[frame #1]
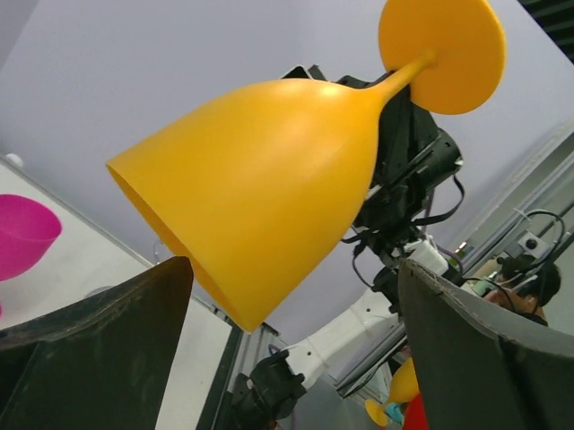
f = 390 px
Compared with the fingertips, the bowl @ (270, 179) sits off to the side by 0.3 in left.
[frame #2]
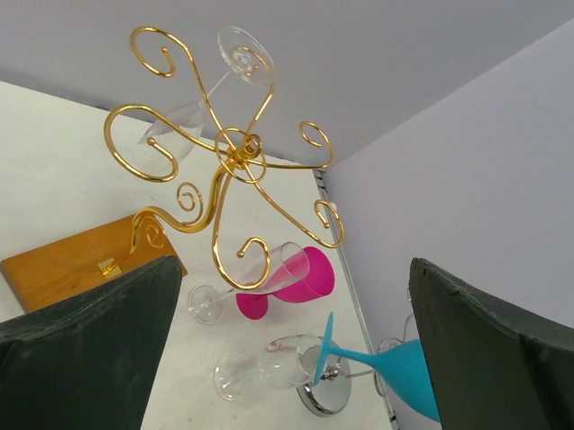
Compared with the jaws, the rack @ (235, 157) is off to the left.
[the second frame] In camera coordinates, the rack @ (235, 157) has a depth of 13.9 in.
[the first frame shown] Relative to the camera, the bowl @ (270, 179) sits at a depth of 4.9 in.
